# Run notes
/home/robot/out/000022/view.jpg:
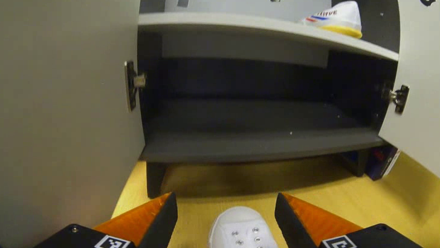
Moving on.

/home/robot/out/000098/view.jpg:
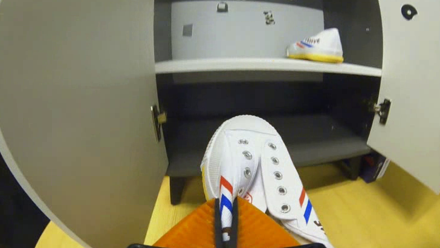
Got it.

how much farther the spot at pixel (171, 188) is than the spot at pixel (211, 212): 23.8 cm.
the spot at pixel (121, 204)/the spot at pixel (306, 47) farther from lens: The spot at pixel (306, 47).
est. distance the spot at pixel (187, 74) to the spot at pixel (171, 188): 33.7 cm.
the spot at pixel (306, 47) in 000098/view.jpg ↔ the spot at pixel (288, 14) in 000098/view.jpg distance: 24.1 cm.
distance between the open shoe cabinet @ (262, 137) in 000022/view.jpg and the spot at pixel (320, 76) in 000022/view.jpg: 34.1 cm.
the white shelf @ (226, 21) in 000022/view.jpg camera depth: 19.0 cm.
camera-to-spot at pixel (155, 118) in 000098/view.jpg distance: 26.4 cm.
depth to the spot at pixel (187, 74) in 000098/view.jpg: 50.9 cm.
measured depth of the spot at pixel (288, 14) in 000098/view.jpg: 45.9 cm.
